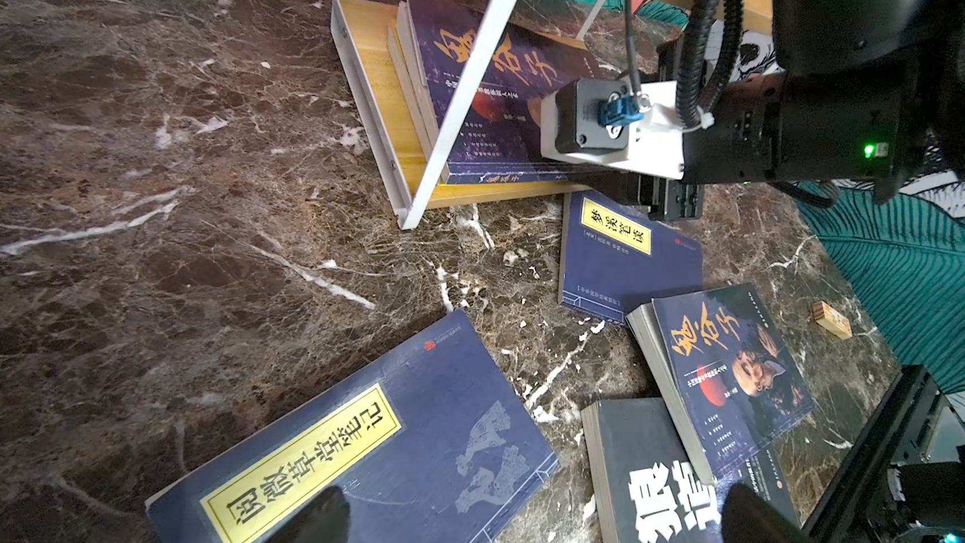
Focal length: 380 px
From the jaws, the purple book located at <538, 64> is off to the right as seen in the photo.
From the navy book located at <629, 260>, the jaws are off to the left as seen in the photo.
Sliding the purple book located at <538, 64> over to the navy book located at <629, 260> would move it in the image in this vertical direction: down.
